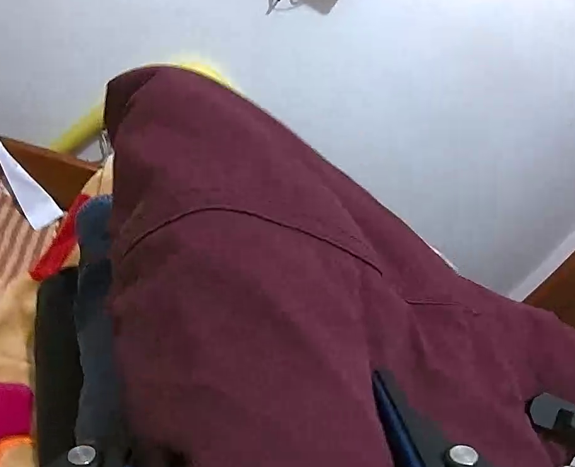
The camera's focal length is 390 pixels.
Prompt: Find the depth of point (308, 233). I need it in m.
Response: about 0.12 m

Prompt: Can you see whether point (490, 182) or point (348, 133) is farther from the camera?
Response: point (490, 182)

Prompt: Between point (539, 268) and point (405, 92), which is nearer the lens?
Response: point (405, 92)

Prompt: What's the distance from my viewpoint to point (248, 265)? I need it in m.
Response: about 0.09 m

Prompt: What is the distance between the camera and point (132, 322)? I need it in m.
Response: about 0.09 m

